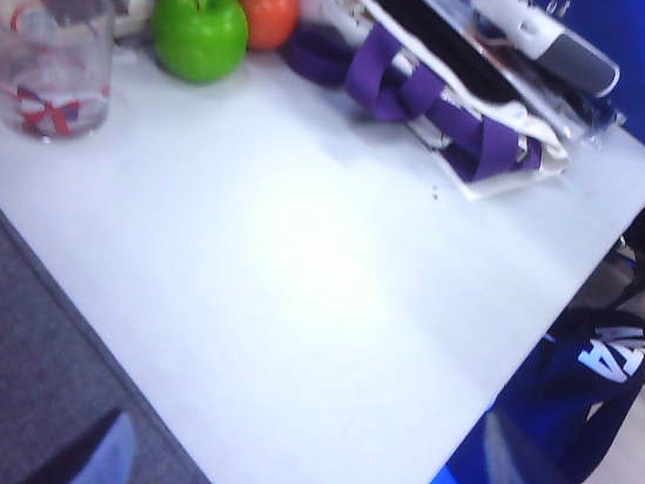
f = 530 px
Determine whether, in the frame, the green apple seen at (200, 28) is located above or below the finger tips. above
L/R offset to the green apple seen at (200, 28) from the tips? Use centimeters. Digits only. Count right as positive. -12.1
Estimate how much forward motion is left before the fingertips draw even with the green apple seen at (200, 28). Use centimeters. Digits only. 38.0
